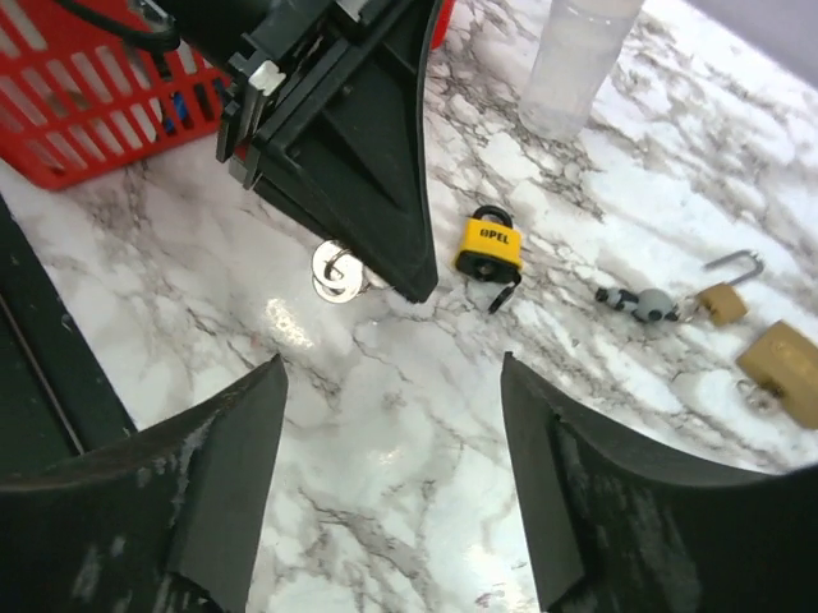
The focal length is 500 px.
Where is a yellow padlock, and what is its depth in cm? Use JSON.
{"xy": [490, 256], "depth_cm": 36.2}
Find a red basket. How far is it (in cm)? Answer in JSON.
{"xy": [92, 105], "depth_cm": 34.0}
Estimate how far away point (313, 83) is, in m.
0.16
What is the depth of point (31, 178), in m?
0.36
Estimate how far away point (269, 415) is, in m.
0.13
